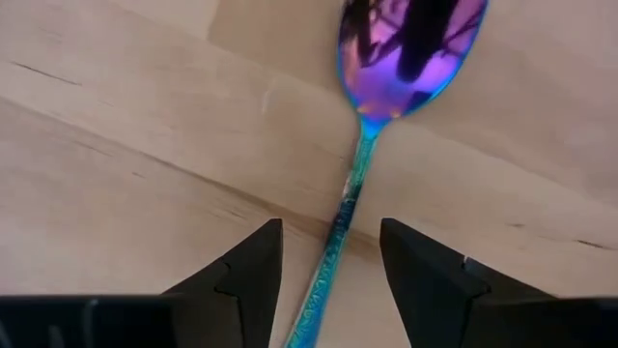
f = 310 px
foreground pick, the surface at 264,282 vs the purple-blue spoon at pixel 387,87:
surface at 264,282
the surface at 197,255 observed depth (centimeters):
11.9
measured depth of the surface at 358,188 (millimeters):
115
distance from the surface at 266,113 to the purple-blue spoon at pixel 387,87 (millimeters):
43
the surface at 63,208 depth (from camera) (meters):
0.119
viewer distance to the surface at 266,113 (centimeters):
11.3
